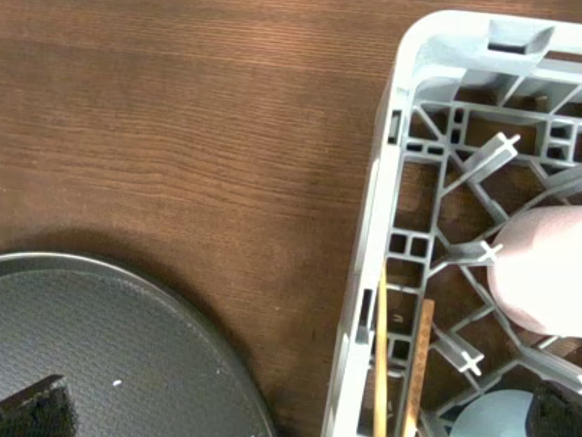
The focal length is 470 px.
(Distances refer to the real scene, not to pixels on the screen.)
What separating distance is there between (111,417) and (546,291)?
295 mm

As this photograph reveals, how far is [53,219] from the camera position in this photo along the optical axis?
0.357 metres

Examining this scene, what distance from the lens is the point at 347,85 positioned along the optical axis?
0.337 metres

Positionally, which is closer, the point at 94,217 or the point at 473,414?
the point at 473,414

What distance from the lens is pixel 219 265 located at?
13.24 inches

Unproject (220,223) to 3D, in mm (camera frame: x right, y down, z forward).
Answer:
(-51, 4, 339)

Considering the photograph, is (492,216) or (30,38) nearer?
(492,216)

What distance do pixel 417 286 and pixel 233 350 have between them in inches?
5.21

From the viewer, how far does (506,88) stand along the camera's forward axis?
0.913ft

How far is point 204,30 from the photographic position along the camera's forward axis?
35.7 cm

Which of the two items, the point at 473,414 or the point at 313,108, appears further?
the point at 313,108

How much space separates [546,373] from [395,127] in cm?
17.2

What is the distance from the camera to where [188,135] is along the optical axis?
0.350 m

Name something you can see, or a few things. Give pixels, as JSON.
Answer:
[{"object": "rack", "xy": [374, 332]}]

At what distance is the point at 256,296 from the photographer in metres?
0.330

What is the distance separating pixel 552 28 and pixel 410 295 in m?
0.172

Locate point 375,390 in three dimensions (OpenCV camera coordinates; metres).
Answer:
(0.054, 0.109, 0.291)

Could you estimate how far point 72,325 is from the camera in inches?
13.43
